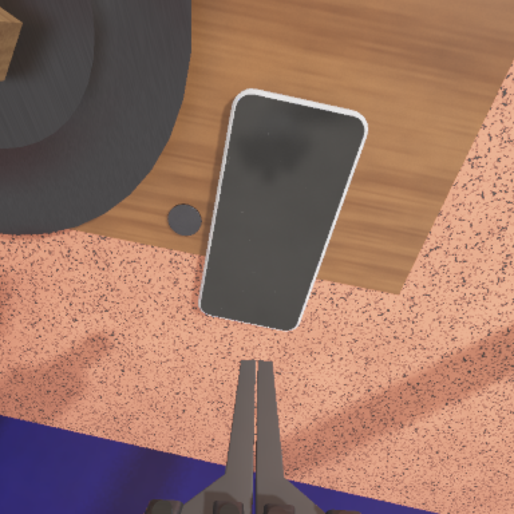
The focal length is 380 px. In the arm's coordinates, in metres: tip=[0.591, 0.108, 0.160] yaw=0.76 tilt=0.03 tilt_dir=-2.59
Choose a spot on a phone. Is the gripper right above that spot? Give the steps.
Phone: pixel (276, 205)
Spot straight below the gripper: (264, 231)
Error right in the picture ≈ 0.007 m
Error up in the picture ≈ 0.017 m
Picture right, in the arm's axes = (cos(yaw), sin(yaw)) = (cos(0.76), sin(0.76)) = (0.725, 0.689)
Picture up, in the arm's axes = (-sin(yaw), cos(yaw)) = (-0.689, 0.725)
Move = error right × picture right + error up × picture up = 0.007 × (0.725, 0.689) + 0.017 × (-0.689, 0.725) = (-0.007, 0.017) m
Goal = tip + move = (0.591, 0.108) + (-0.007, 0.017) = (0.584, 0.125) m
Length of the move = √((-0.007)² + 0.017²) = 0.018 m
Lined up (within 0.02 m)? 0.018 < 0.02, so yes
